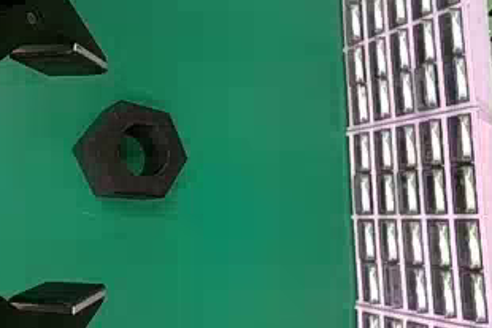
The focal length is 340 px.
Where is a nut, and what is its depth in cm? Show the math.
Position in the image: (107, 162)
Edges: (75, 148), (183, 148)
Size in the image = 183 - 75 = 108 px
Actual size: about 9.8 cm
Depth = focal length * actual size / size in the image = 340 * 9.8 / 108 = 30.9 cm
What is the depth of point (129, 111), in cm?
31.2
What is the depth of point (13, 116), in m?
0.291
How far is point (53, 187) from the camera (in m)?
0.308
